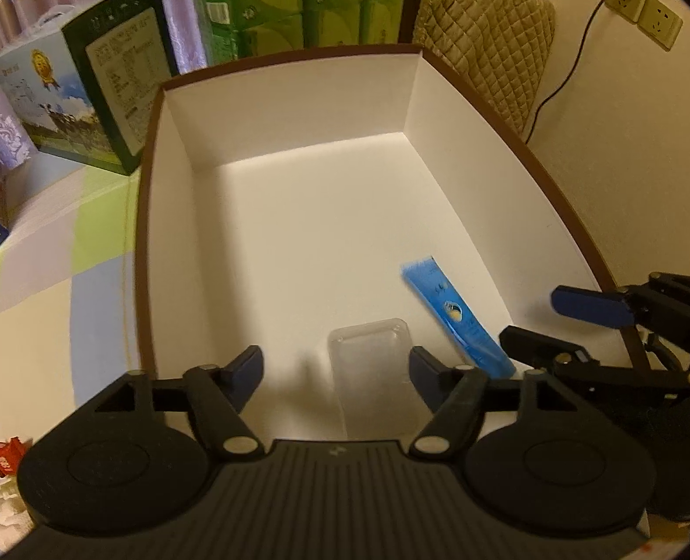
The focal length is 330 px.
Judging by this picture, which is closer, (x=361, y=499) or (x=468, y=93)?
(x=361, y=499)

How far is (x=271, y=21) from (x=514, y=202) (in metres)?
0.274

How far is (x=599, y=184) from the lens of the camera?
562 millimetres

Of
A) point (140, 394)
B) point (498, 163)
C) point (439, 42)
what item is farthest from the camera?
point (439, 42)

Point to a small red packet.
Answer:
(8, 454)

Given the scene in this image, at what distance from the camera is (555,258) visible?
19.2cm

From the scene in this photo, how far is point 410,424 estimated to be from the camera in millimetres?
219

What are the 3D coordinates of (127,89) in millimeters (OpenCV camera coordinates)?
(-224, -196, 238)

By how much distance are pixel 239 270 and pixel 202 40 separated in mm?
262

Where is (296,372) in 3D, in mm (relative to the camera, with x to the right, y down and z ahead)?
(-35, 68, 231)

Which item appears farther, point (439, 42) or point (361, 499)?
point (439, 42)

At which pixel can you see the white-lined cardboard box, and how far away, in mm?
(274,109), 272 mm

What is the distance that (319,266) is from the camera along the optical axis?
270 millimetres

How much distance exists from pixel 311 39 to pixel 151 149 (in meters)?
0.224

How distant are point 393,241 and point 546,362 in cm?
17.7

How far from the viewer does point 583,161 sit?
0.582 m

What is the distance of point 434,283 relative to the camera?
26.5cm

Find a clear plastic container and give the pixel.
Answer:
[372,367]

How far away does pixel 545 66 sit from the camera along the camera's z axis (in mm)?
540

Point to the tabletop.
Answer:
[34,302]

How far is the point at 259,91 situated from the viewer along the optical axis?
0.815 feet
